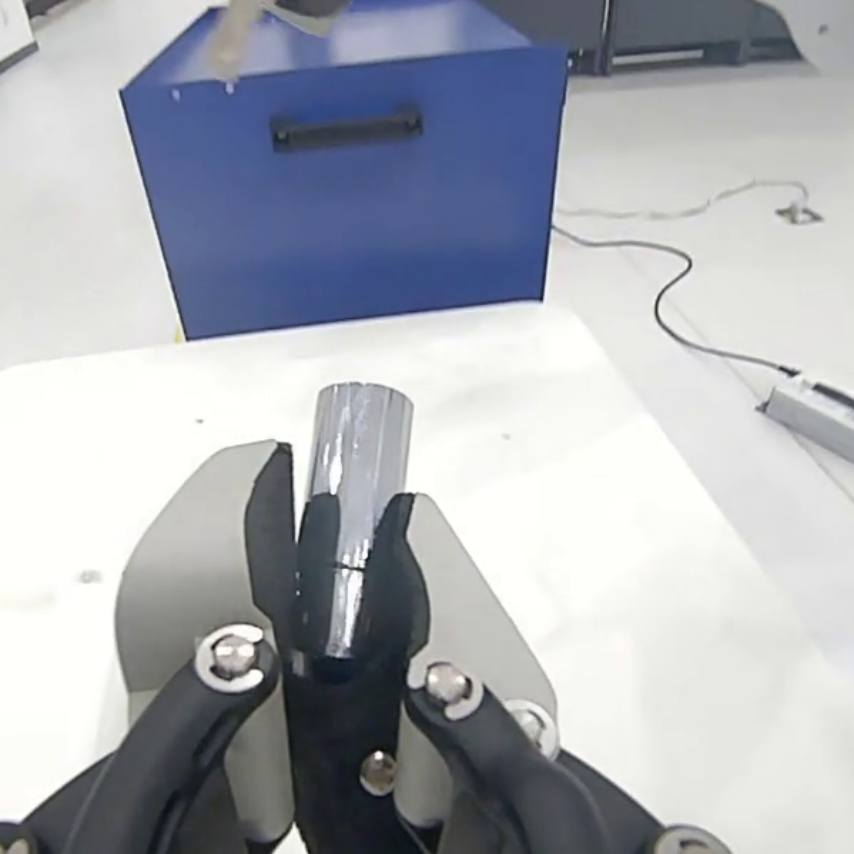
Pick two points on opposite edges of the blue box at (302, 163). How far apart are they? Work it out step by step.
True size: about 40.3 cm
Endpoints: (142, 182), (560, 134)
Size in pixels = sqrt((560 - 142)^2 + (182 - 134)^2) = 421 px
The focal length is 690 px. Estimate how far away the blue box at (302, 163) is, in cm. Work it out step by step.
Distance = focal length * true size / size in pixels = 690 * 40.3 / 421 = 66.0 cm
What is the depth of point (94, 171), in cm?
315.5
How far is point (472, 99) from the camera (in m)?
0.610
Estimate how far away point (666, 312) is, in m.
1.821
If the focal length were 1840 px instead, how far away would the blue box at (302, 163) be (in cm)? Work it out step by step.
Distance = focal length * true size / size in pixels = 1840 * 40.3 / 421 = 176.1 cm
